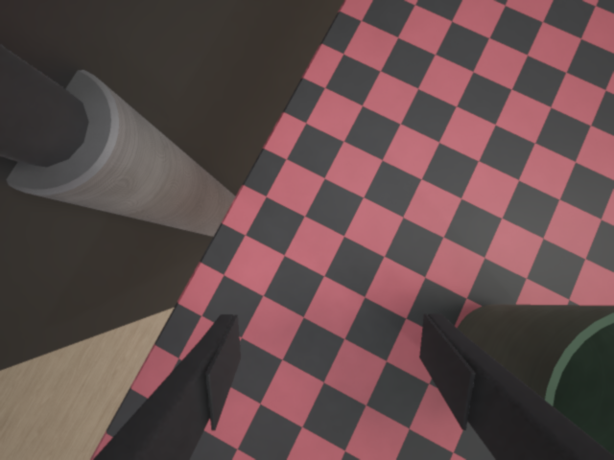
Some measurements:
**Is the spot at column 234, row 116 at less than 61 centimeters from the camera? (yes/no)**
yes

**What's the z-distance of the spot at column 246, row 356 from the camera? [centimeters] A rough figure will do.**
17 centimeters

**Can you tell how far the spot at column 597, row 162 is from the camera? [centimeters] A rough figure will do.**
19 centimeters

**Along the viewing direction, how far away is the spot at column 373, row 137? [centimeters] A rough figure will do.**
19 centimeters

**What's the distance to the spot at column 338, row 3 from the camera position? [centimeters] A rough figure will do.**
57 centimeters

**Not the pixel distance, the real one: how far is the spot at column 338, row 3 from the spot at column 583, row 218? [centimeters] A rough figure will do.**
63 centimeters

